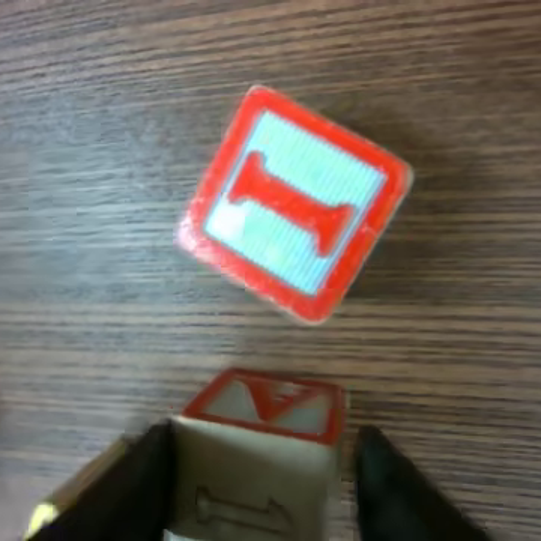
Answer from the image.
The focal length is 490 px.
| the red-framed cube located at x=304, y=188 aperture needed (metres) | 0.030 |
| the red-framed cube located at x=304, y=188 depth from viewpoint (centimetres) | 7.8 |
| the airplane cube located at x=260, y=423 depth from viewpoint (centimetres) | 8.5 |
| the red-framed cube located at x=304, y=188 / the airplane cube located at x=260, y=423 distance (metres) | 0.041 |
